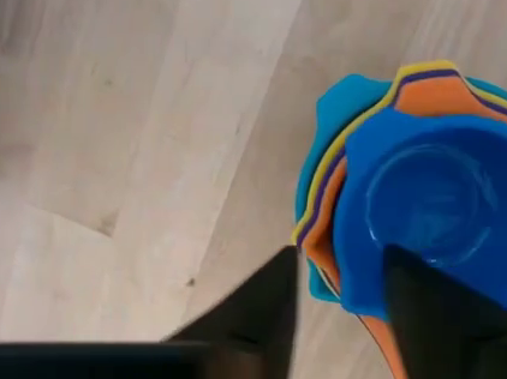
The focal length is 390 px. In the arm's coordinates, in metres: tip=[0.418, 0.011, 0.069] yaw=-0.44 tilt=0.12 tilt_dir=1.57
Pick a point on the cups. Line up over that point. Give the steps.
Cups: at (341, 239)
Spot straight below the gripper: (345, 265)
Error right in the image: about -0.001 m
Error up in the image: about 0.009 m
Image right, in the arm's axes = (cos(yaw), sin(yaw)) = (cos(-0.44), sin(-0.44)) = (0.905, -0.426)
Image up, in the arm's axes = (-sin(yaw), cos(yaw)) = (0.426, 0.905)
Move = error right * image right + error up * image up = -0.001 * (0.905, -0.426) + 0.009 * (0.426, 0.905) = (0.003, 0.009) m
Goal = tip + move = (0.418, 0.011) + (0.003, 0.009) = (0.421, 0.020) m
Distance to move = sqrt(0.003^2 + 0.009^2) = 0.009 m
Lined up already (within 0.02 m)? 0.009 < 0.02, so yes
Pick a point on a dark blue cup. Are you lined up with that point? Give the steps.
Dark blue cup: at (449, 208)
Spot straight below the gripper: (345, 265)
Error right in the image: about 0.034 m
Error up in the image: about 0.013 m
Image right, in the arm's axes = (cos(yaw), sin(yaw)) = (cos(-0.44), sin(-0.44)) = (0.905, -0.426)
Image up, in the arm's axes = (-sin(yaw), cos(yaw)) = (0.426, 0.905)
Move = error right * image right + error up * image up = 0.034 * (0.905, -0.426) + 0.013 * (0.426, 0.905) = (0.036, -0.003) m
Goal = tip + move = (0.418, 0.011) + (0.036, -0.003) = (0.454, 0.008) m
Distance to move = sqrt(0.036^2 + (-0.003)^2) = 0.036 m
Lined up (within 0.02 m)? 0.036 >= 0.02, so no
